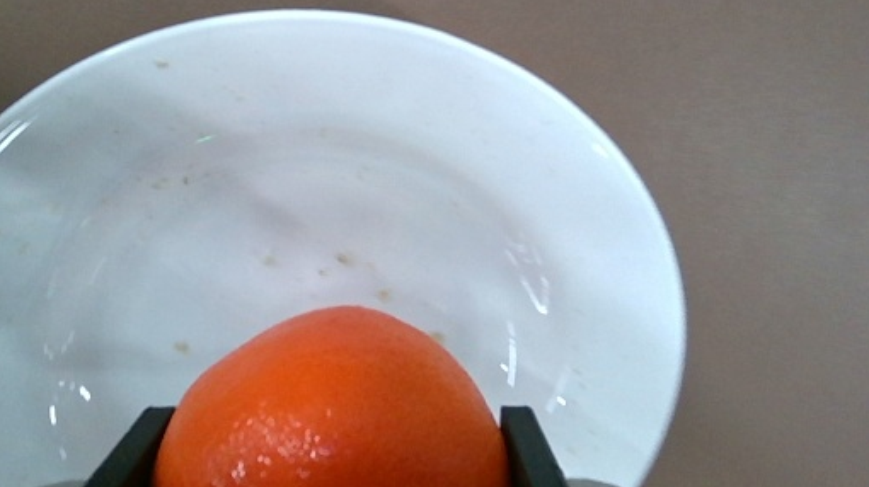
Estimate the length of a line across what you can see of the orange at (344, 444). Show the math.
Physical size ≈ 6.9 cm
Edges: (161, 444), (503, 444)
Size in the image = 503 - 161 = 342 px
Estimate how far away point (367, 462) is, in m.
0.12
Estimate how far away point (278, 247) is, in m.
0.20
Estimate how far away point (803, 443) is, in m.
0.27
